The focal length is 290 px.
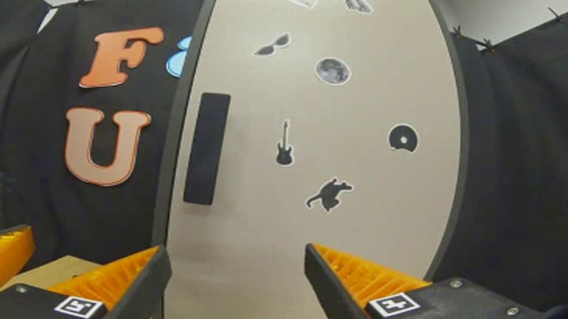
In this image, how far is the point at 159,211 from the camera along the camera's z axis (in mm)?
303

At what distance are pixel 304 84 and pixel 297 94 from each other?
0.063 feet

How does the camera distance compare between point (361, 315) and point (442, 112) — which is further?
point (442, 112)

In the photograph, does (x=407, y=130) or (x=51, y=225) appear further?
(x=51, y=225)

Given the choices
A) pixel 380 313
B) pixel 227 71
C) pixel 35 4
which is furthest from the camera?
pixel 35 4

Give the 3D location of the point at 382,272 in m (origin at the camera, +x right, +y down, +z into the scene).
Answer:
(0.045, 0.056, 0.109)

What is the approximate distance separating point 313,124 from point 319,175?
68mm

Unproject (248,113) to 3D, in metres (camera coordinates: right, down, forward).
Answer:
(-0.041, -0.062, 0.323)

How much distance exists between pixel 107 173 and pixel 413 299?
96.8cm

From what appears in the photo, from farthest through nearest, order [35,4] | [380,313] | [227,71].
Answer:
[35,4], [227,71], [380,313]

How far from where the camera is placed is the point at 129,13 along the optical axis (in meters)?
0.81

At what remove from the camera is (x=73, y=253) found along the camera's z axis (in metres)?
0.84

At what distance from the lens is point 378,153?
0.34 meters

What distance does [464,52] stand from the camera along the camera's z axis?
102.8cm

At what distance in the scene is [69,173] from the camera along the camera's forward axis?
2.755 ft

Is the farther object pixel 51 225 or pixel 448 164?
pixel 51 225

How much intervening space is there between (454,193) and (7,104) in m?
1.43

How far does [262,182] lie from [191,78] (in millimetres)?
171

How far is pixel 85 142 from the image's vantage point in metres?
0.80

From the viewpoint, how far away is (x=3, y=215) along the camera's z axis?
70.0cm

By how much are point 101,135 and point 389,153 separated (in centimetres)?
89.4

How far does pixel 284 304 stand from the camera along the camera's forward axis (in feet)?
1.06

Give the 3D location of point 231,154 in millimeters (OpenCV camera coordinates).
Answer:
(-60, -7, 316)
